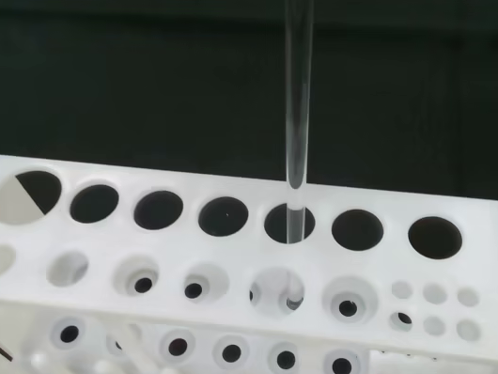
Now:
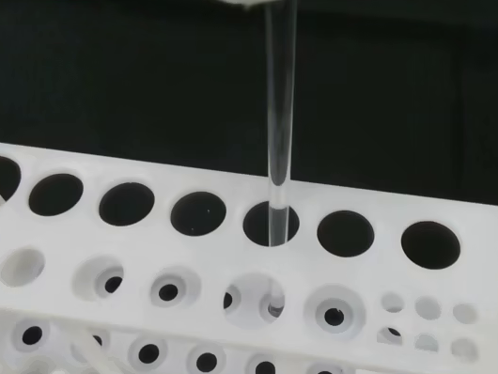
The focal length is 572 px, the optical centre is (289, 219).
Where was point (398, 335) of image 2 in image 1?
[408, 319]
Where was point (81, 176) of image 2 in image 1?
[116, 186]
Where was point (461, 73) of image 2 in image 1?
[460, 76]
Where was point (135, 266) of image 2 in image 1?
[168, 264]
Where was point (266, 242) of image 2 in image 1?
[285, 240]
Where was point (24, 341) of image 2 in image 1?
[62, 339]
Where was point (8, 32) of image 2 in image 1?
[31, 52]
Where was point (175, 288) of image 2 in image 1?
[199, 286]
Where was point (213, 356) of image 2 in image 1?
[238, 348]
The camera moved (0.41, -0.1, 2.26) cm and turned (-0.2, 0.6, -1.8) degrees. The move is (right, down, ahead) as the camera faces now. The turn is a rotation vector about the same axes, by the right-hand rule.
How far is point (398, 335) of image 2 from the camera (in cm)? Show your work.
In image 1: (408, 319)
Lens distortion: small
Without the rotation = (408, 319) rotated by (0.2, -0.6, 1.8) degrees = (399, 320)
Shift in y = 320 - 335 = -15 px
Pixels from centre = 320 - 219 = 101 px
Depth = (focal length × move down - pixels from centre × move ahead) / shift = (572 × (-0.1) - 101 × 2.26) / (-15) = (-57.2 - 228.26) / (-15) = -285.46 / (-15) = 19.0 cm
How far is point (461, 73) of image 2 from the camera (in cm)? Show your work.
In image 1: (460, 76)
Lens distortion: small
Without the rotation = (460, 76) rotated by (0.2, -0.6, 1.8) degrees = (458, 80)
Shift in y = 80 - 73 = 7 px, too small to triangulate
Depth ≈ 38.0 cm
